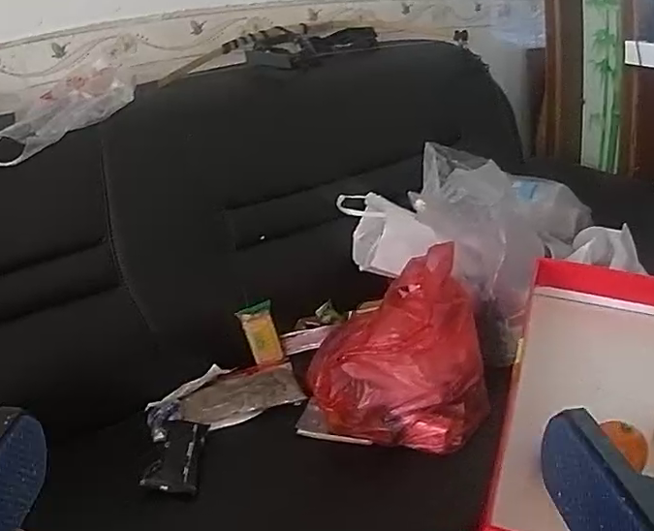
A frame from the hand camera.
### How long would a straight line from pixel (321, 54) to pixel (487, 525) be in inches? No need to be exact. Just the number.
46

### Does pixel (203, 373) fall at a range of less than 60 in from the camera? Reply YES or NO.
YES.

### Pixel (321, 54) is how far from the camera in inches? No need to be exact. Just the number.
48

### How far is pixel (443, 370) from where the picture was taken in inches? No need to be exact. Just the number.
29

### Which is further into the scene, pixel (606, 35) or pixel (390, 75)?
pixel (606, 35)

